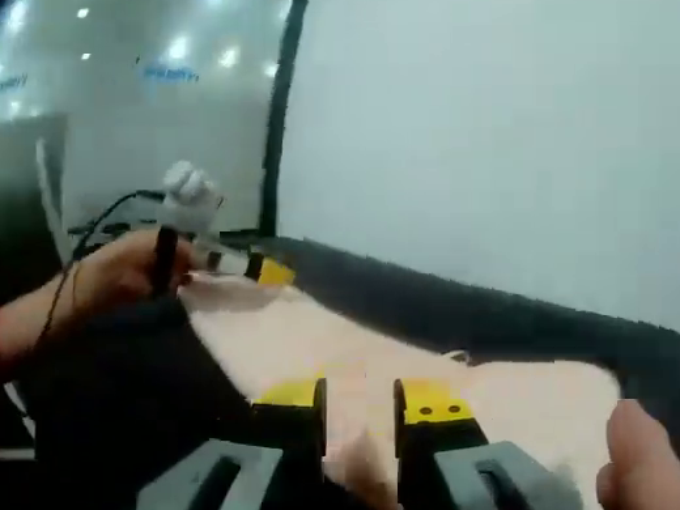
Tell me the distance between the camera and the spot at <425, 293>. Measure in centimeters. Roughly is fine. Number only.
Answer:
48
I'd like the distance from the camera to the spot at <413, 124>. Measure in centimeters. Roughly is fine. Number only.
Answer:
58
The spot at <458, 315> is it farther from camera than the spot at <379, 209>?
Answer:
No.
does the spot at <139, 220> exceed 100 cm in distance from the camera
Answer:
No.
Depth of the spot at <400, 45> from the viewer in centimeters? Roughly is fine. Number only.
Answer:
56
100 cm: is the spot at <338, 246> farther than that from the camera?
Answer:
No.
